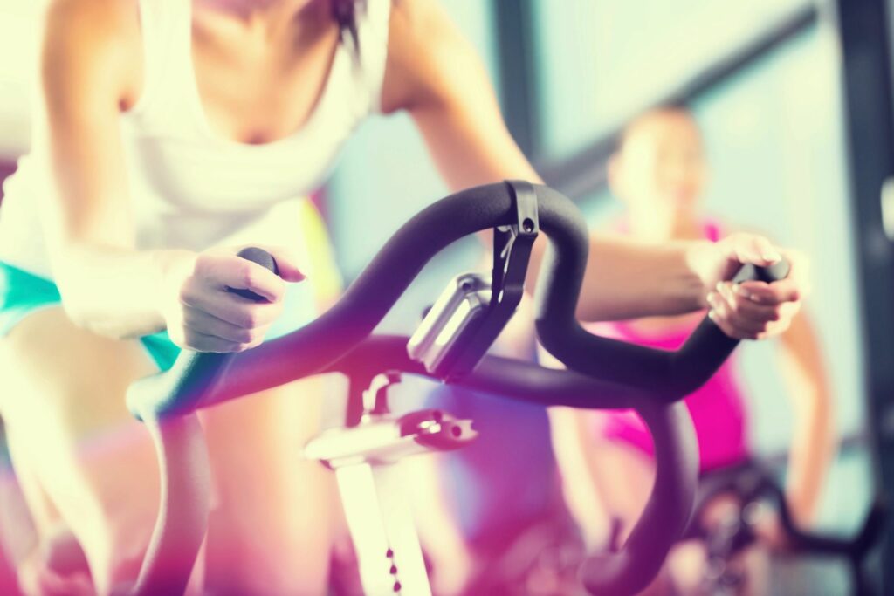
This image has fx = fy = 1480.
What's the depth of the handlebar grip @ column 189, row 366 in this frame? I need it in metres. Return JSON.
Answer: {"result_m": 1.065}
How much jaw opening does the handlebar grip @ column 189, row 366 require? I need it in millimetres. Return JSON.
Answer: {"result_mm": 33}
